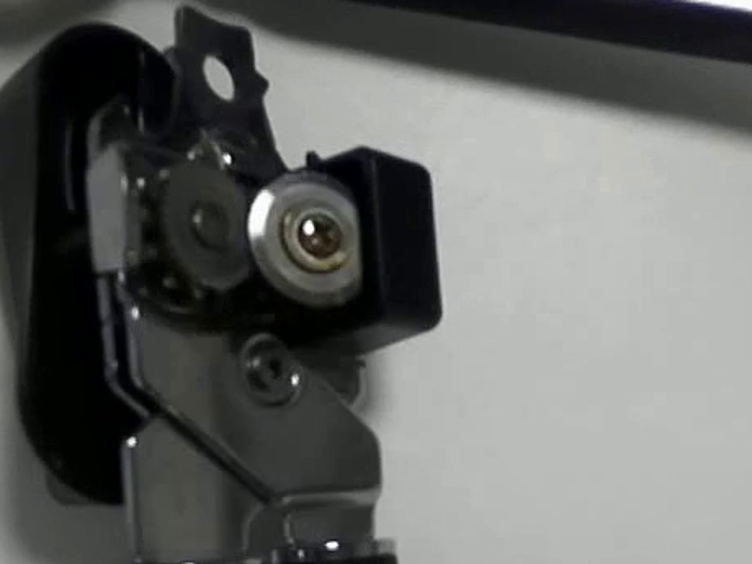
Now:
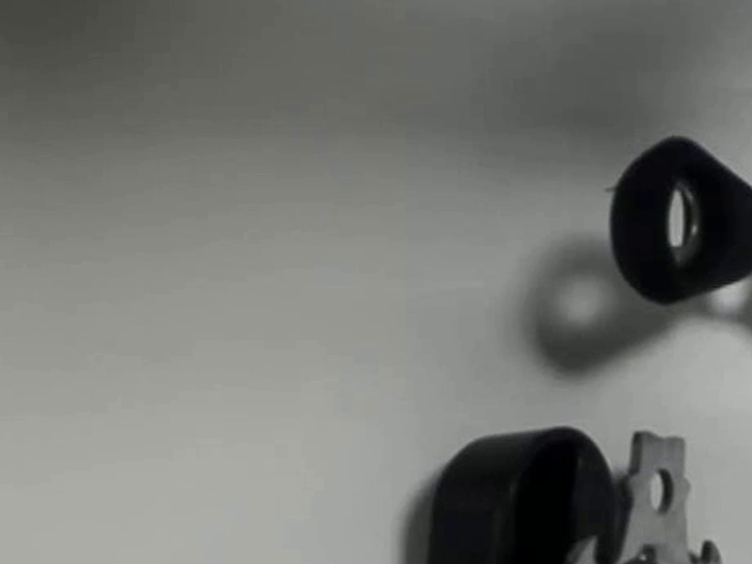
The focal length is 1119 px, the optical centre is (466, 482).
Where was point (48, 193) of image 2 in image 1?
out of view
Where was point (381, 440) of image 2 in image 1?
out of view
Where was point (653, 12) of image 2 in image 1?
out of view
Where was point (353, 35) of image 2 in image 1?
out of view
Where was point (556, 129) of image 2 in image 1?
out of view
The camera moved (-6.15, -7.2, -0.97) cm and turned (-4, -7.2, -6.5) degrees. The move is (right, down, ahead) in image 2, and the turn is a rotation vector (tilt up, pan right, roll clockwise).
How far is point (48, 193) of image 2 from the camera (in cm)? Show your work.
Same point in image 1: out of view, so can't triangulate
Estimated depth ≈ 18.9 cm
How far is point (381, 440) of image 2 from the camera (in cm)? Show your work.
Same point in image 1: out of view, so can't triangulate
Estimated depth ≈ 19.3 cm
